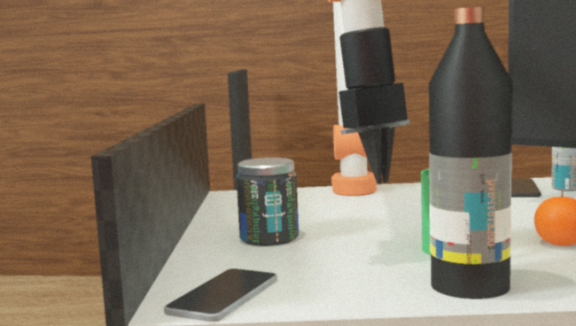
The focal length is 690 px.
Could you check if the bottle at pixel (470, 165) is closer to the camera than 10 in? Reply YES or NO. NO
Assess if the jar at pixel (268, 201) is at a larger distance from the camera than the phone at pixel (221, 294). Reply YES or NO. YES
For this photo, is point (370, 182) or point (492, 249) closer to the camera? point (492, 249)
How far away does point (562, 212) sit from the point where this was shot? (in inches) 35.6 in
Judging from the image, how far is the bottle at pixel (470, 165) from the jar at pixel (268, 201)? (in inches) 13.3 in
